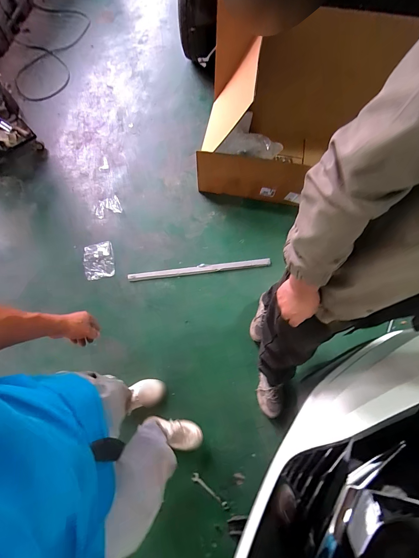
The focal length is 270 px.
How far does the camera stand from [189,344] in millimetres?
1352

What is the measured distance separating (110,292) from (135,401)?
0.56 metres

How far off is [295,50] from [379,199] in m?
1.26

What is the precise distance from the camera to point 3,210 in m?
1.56

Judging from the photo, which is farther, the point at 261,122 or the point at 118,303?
the point at 261,122

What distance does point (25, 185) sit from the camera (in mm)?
1575

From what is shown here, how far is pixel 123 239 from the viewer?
1500 millimetres

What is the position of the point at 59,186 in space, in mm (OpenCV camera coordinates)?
(-919, -567, 1568)

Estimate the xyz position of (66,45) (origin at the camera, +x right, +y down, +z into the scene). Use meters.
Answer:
(-1.014, -1.653, 1.776)

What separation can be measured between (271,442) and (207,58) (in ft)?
6.41

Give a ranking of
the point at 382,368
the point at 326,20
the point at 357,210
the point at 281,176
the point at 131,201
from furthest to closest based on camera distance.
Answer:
the point at 131,201 > the point at 281,176 > the point at 326,20 > the point at 382,368 > the point at 357,210

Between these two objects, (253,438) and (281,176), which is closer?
(253,438)

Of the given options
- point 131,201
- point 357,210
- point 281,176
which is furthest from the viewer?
point 131,201

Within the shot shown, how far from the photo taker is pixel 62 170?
1619 millimetres

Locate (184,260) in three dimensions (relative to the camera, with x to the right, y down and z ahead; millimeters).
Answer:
(-145, -103, 1469)

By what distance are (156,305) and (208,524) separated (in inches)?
37.48

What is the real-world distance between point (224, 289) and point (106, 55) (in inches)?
69.50

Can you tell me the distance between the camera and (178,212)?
5.104 feet

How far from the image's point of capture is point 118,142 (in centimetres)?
175.9

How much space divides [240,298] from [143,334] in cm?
53.1

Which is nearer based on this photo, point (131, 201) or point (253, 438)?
point (253, 438)

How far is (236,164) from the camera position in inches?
53.89

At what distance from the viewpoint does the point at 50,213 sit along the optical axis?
1.56 meters
